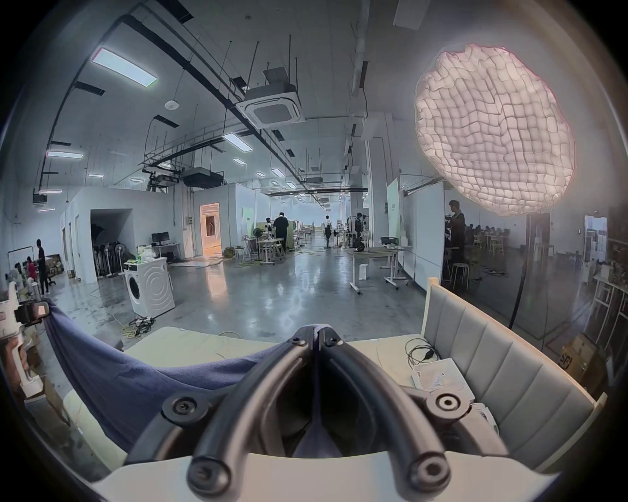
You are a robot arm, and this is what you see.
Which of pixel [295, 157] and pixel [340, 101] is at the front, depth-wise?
pixel [340, 101]
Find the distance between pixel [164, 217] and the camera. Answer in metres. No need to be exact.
5.8
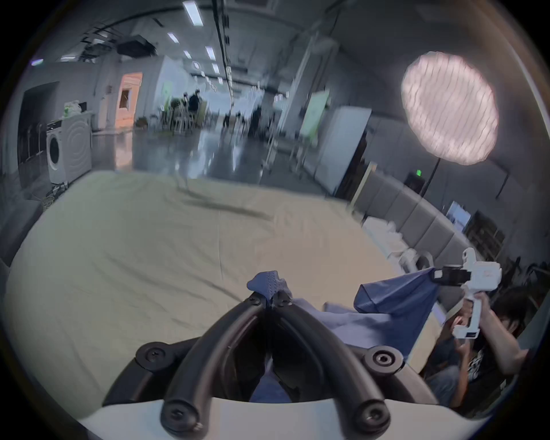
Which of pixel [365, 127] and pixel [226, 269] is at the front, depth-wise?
pixel [226, 269]
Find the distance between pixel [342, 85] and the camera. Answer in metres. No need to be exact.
4.6
